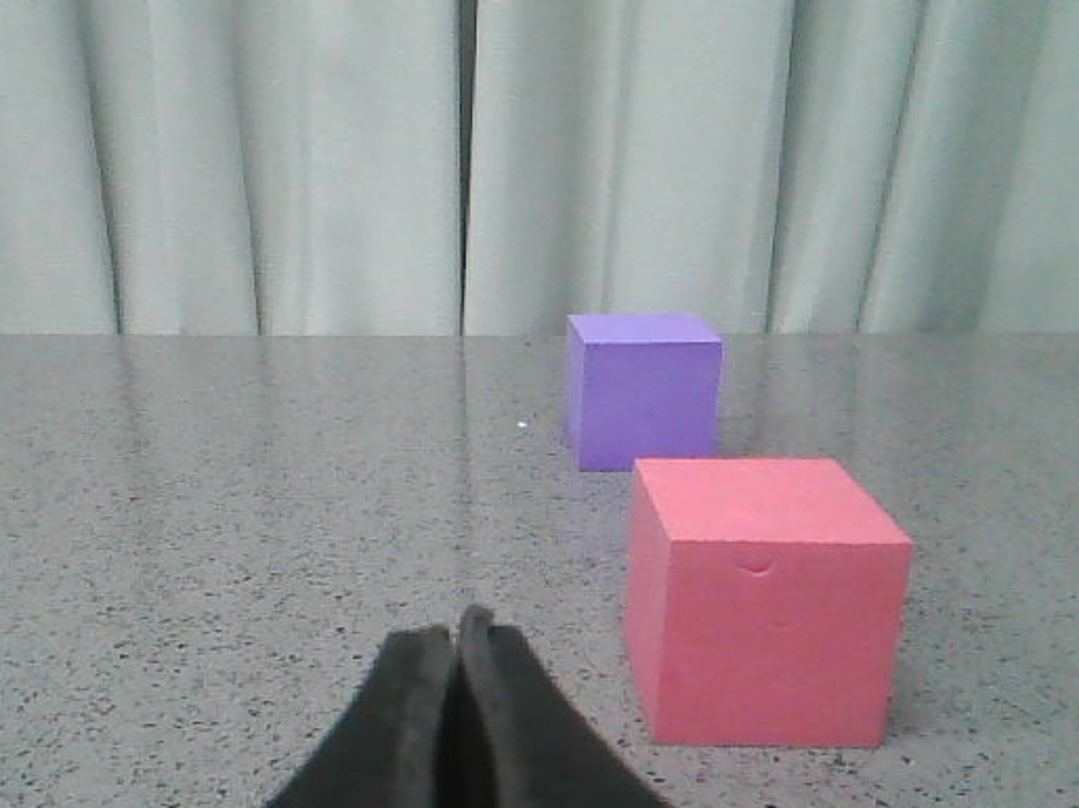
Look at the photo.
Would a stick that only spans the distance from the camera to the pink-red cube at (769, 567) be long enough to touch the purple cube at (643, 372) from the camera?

no

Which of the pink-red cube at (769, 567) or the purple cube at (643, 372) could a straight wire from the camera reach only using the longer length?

the purple cube

